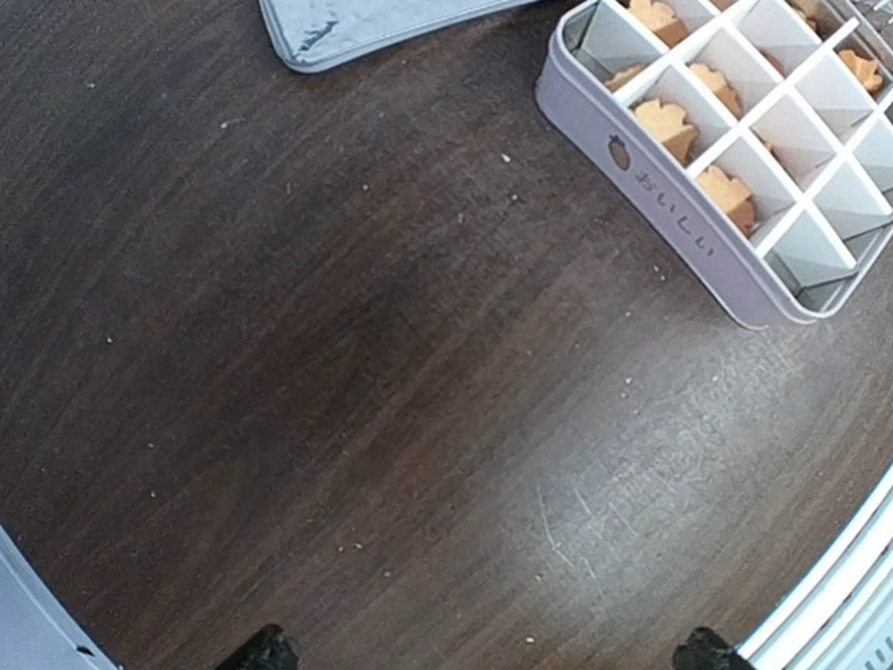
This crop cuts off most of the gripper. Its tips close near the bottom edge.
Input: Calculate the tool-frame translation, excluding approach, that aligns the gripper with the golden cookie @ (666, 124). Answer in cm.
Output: Right by 8.6cm / up by 10.3cm.
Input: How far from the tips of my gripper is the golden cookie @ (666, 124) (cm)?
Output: About 24.0cm.
